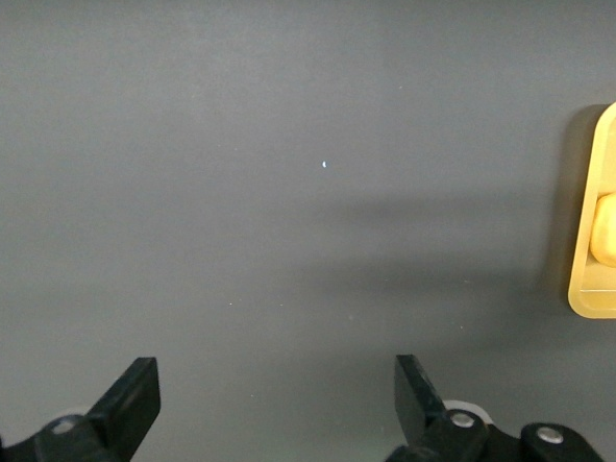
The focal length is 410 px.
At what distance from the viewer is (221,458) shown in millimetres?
585

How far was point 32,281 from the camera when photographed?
521 millimetres

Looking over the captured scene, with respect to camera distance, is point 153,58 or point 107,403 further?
point 153,58

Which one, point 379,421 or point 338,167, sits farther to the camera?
point 379,421

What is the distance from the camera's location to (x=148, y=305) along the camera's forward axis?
527mm

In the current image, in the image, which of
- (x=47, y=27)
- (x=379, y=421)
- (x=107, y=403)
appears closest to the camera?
(x=107, y=403)

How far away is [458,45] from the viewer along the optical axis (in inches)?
17.46

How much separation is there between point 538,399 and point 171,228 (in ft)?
1.775

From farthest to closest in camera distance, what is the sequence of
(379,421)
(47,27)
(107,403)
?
1. (379,421)
2. (47,27)
3. (107,403)

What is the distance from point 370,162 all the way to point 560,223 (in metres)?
0.245

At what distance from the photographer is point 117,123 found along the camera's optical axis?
18.48 inches

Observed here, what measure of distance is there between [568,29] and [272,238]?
1.324 ft

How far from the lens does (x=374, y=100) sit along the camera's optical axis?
459 millimetres

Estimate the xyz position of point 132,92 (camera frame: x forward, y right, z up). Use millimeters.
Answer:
(461, -202, 160)

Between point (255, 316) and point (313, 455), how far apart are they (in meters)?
0.231

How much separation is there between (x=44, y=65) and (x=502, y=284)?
0.609 m

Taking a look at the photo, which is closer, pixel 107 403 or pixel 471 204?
pixel 107 403

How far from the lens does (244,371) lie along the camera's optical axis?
549 millimetres

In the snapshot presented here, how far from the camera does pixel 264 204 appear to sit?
1.611 feet

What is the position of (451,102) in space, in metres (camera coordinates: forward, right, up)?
(0.458, 0.163, 0.146)

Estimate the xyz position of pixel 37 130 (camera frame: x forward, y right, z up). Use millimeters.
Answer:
(473, -323, 119)

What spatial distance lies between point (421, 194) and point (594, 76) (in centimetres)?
22.7

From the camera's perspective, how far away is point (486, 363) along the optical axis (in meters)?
0.540
